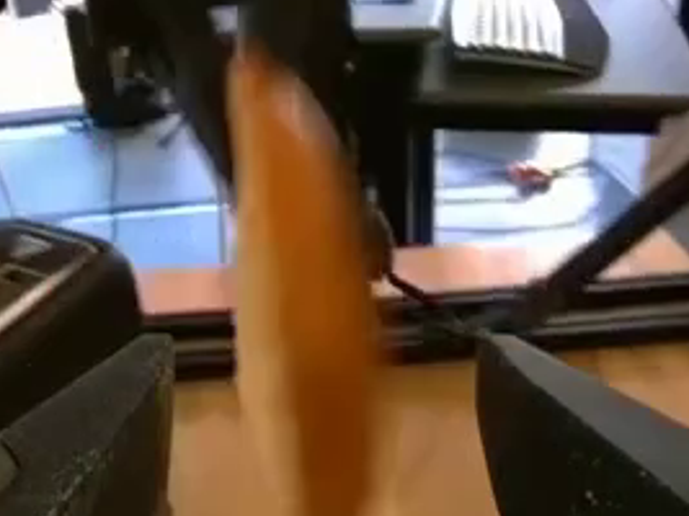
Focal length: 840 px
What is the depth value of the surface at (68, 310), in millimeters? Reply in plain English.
The range from the camera to the surface at (68, 310) is 494 millimeters.
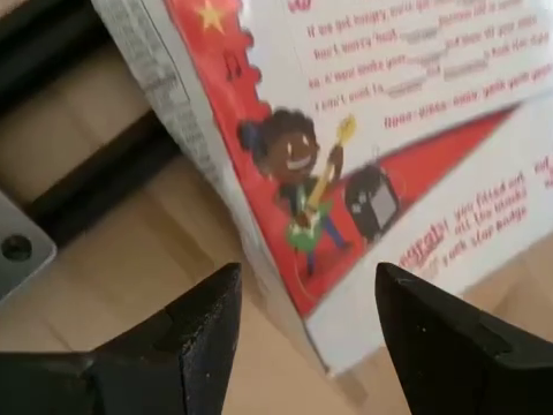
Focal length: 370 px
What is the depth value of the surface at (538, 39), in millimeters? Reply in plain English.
The range from the camera to the surface at (538, 39) is 146 millimeters.
